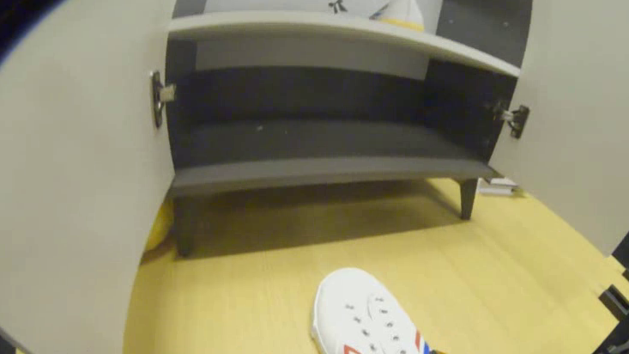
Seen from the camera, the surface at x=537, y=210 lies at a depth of 553 mm.
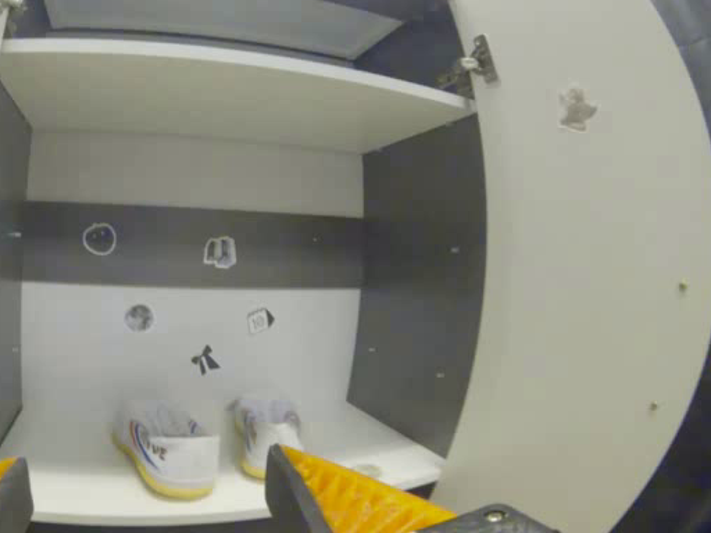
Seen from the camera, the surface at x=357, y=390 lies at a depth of 741 mm.
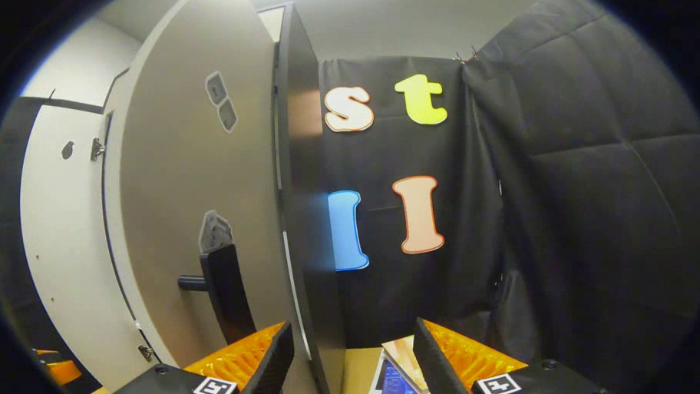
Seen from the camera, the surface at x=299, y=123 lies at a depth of 394 mm.
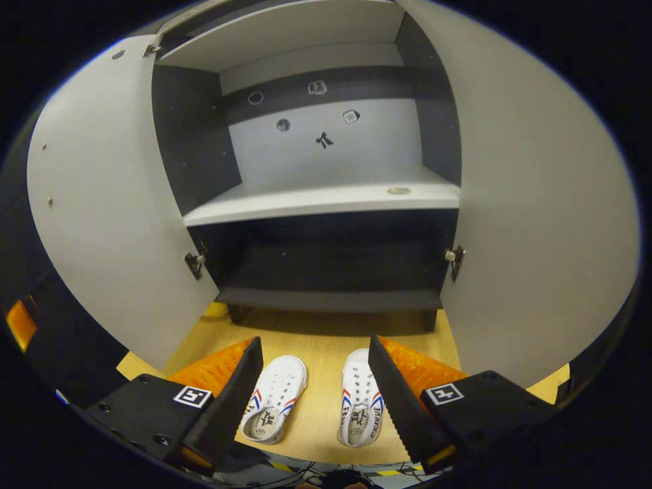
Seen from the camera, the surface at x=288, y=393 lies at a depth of 257 mm.
